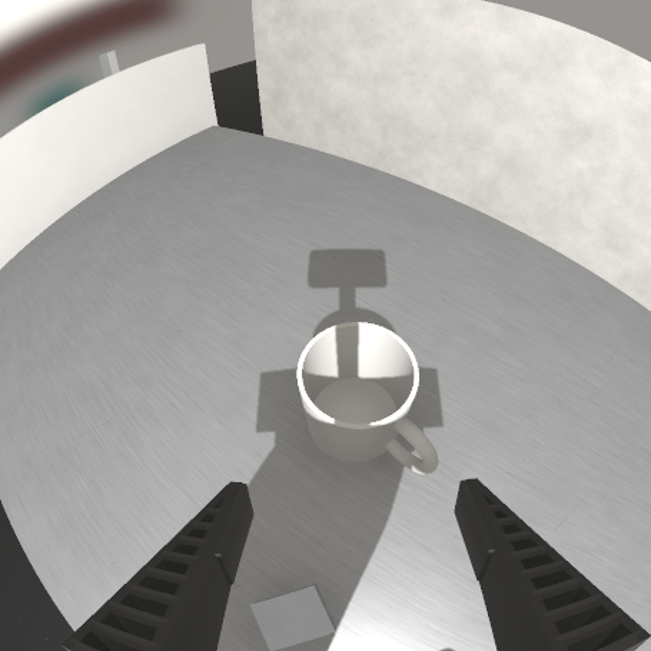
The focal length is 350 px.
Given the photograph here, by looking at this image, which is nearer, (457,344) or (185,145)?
(457,344)

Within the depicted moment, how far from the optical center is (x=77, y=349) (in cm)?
31.8

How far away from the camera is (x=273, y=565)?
200mm

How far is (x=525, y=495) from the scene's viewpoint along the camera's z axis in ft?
0.710

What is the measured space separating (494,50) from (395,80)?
0.195 m

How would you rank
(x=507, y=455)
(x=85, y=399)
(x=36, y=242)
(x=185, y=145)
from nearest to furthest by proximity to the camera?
1. (x=507, y=455)
2. (x=85, y=399)
3. (x=36, y=242)
4. (x=185, y=145)

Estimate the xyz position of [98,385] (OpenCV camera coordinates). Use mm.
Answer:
(-227, 56, 291)

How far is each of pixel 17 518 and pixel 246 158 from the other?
1.967ft

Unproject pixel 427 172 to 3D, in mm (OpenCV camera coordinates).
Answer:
(194, -303, 617)

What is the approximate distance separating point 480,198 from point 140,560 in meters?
0.711

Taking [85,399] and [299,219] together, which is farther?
[299,219]

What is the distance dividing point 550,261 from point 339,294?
0.912 ft

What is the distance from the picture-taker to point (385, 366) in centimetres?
25.2

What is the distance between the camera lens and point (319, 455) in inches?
9.83

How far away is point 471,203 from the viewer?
59.9 cm

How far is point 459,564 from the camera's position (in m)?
0.192

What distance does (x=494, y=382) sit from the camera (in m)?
0.279

